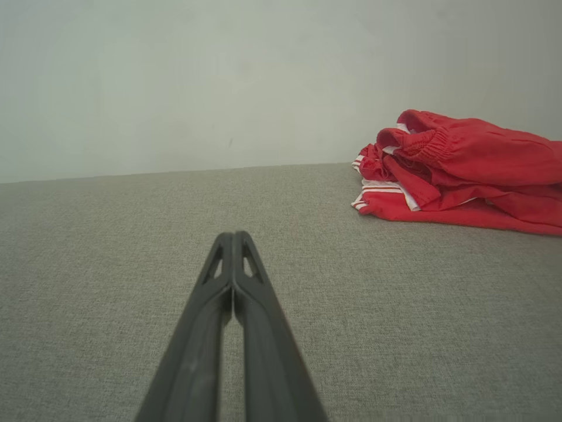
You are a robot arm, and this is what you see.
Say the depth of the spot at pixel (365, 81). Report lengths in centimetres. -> 53.2 cm
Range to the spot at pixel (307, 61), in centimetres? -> 51.1 cm
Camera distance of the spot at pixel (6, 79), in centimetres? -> 48.6 cm
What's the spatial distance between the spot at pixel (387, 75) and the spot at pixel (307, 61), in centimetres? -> 14.4 cm
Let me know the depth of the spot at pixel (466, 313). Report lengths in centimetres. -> 20.8 cm
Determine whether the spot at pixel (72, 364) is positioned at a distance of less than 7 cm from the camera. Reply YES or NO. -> NO
